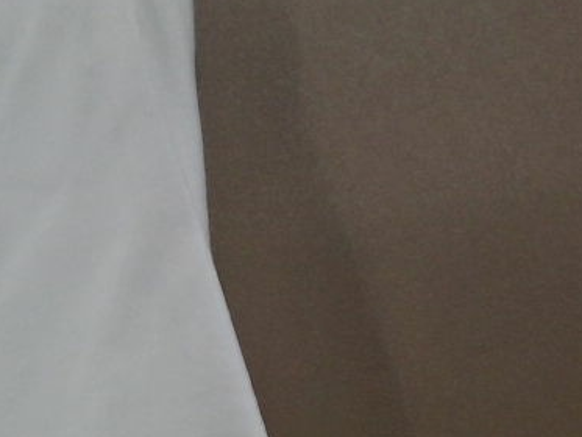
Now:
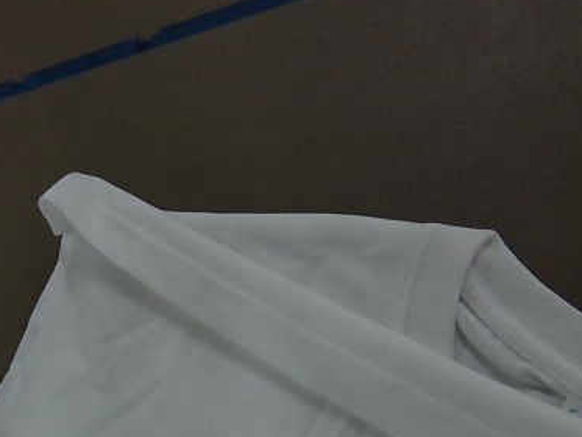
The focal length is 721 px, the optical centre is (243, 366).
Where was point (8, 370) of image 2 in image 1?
out of view
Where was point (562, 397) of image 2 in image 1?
out of view
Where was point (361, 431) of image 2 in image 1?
out of view
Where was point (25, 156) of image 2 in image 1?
out of view
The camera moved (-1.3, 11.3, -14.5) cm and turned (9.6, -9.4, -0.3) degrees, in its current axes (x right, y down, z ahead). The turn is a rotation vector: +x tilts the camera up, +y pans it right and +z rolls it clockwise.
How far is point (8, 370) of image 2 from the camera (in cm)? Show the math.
Match in image 1: out of view, so can't triangulate
Depth ≈ 36.0 cm
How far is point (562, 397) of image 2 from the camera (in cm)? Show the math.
Match in image 1: out of view, so can't triangulate
Depth ≈ 28.7 cm
